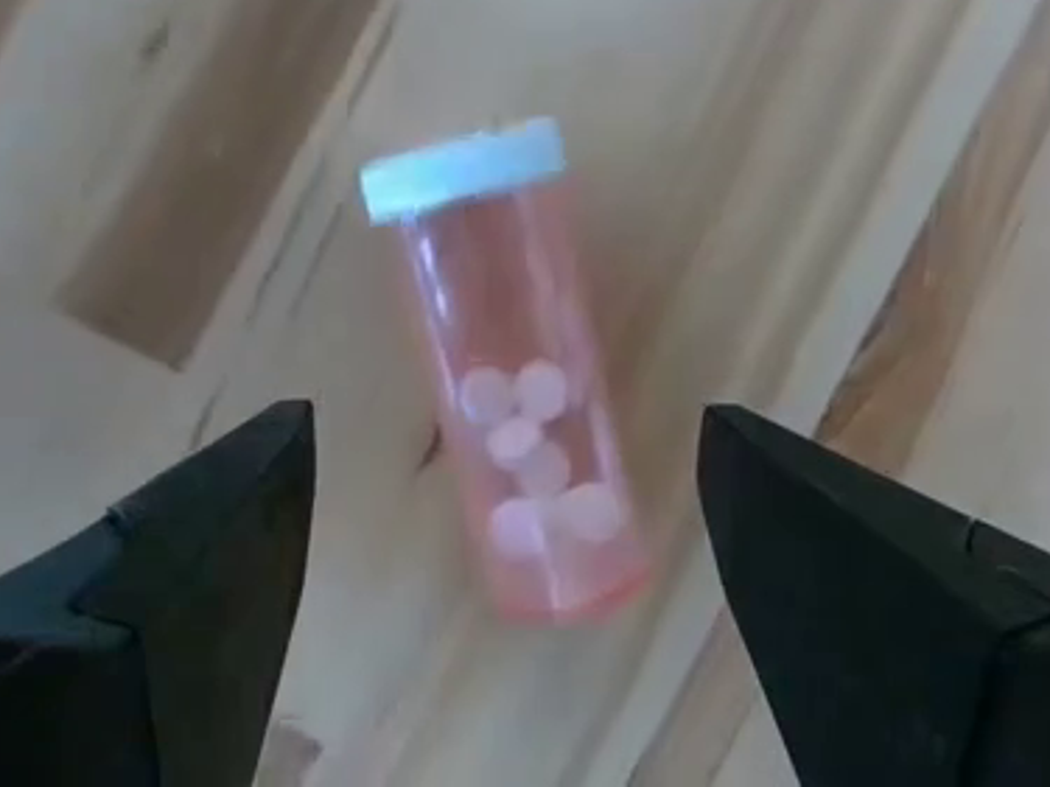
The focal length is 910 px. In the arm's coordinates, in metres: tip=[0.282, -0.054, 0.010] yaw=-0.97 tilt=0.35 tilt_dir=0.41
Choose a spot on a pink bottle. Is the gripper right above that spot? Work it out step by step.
Pink bottle: pixel (513, 379)
Where the gripper would land: (502, 420)
Gap right in the image: about 0.001 m
Gap up in the image: about 0.005 m
Image right, in the arm's axes = (cos(yaw), sin(yaw)) = (cos(-0.97), sin(-0.97)) = (0.565, -0.825)
Image up, in the arm's axes = (-sin(yaw), cos(yaw)) = (0.825, 0.565)
Move = gap right * image right + gap up * image up = 0.001 * (0.565, -0.825) + 0.005 * (0.825, 0.565) = (0.005, 0.002) m
Target = tip + move = (0.282, -0.054) + (0.005, 0.002) = (0.287, -0.052) m
Length of the move = sqrt(0.005^2 + 0.002^2) = 0.005 m
Lined up (within 0.02 m)? 0.005 < 0.02, so yes
